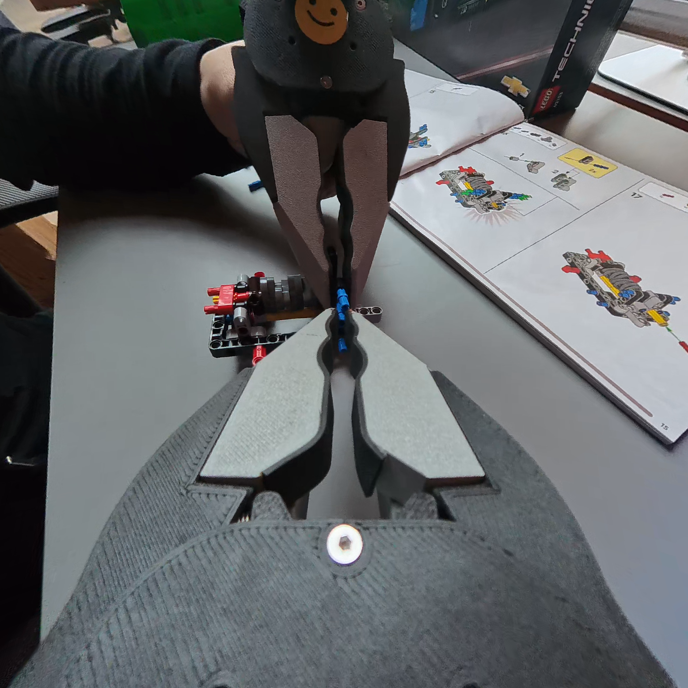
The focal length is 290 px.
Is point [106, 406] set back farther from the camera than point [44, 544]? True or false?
True
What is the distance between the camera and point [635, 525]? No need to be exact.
About 14 cm
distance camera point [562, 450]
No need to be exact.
About 15 cm
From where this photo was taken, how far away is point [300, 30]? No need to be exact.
About 14 cm
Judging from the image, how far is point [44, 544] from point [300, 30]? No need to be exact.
About 29 cm
